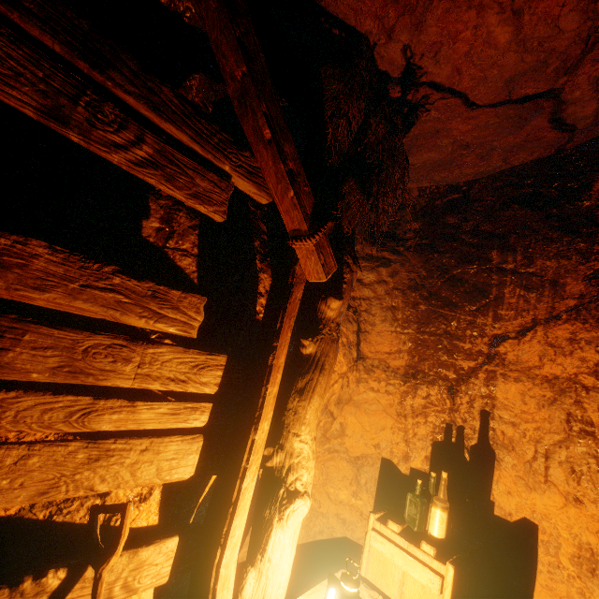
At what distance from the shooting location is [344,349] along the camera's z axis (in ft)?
10.6

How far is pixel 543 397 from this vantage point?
2.51m

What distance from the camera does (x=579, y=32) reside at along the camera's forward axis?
1886 mm

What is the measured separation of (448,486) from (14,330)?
352 centimetres

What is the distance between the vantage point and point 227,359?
1.88 m

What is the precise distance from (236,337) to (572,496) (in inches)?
107

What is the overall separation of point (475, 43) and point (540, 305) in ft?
7.13

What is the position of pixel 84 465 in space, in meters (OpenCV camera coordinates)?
(-0.97, 0.75, 1.35)

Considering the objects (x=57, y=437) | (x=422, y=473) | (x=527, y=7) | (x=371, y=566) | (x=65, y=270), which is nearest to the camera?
(x=65, y=270)

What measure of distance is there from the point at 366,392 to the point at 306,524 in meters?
1.55

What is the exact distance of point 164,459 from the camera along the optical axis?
1615mm

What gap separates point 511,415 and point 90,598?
10.5 feet

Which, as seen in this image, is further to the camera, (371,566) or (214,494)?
(371,566)

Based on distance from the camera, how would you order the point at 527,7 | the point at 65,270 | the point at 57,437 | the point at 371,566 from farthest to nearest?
the point at 371,566 → the point at 527,7 → the point at 57,437 → the point at 65,270

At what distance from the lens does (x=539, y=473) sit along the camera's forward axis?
95.0 inches

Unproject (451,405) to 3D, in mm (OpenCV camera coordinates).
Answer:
(1531, 1070, 3016)

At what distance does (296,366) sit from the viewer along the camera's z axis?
216cm

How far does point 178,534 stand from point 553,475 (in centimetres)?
273

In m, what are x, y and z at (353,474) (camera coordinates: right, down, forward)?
(0.62, 2.01, 3.46)

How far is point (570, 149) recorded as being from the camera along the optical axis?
281 centimetres

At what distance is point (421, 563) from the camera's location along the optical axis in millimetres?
2074

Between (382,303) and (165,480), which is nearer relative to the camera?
(165,480)

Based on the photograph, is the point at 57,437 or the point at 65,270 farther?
the point at 57,437
